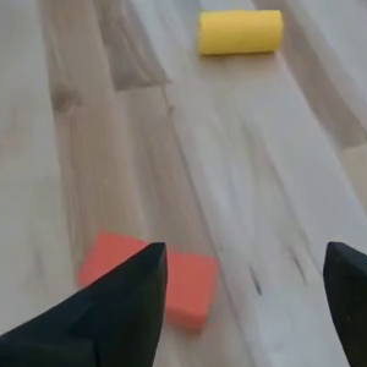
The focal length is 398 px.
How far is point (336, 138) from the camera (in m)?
0.271
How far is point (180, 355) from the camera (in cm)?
19.6
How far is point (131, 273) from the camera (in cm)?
8.4
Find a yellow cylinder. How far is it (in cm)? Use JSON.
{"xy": [241, 32], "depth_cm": 28.7}
